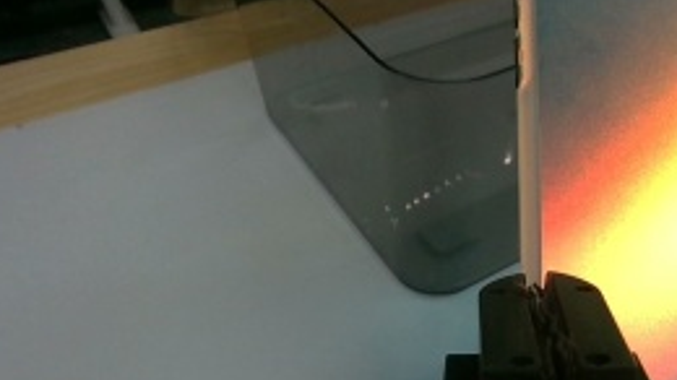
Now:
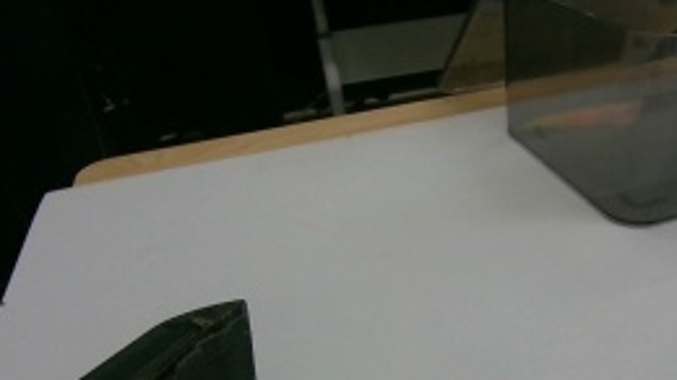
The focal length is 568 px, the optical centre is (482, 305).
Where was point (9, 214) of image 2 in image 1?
out of view
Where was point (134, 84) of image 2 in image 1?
out of view
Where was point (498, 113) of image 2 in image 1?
[247, 73]
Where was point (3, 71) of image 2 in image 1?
out of view
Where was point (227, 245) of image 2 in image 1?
out of view
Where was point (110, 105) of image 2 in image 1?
out of view
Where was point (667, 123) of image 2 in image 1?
[461, 185]
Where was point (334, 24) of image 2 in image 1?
out of view
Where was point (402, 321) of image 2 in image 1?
out of view
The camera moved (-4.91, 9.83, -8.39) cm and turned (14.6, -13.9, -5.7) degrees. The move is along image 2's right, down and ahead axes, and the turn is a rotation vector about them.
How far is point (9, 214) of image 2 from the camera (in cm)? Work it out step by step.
Match in image 1: out of view, so can't triangulate
Depth by eye ≈ 117.5 cm
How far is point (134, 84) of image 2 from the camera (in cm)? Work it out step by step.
Match in image 1: out of view, so can't triangulate
Depth by eye ≈ 159.3 cm
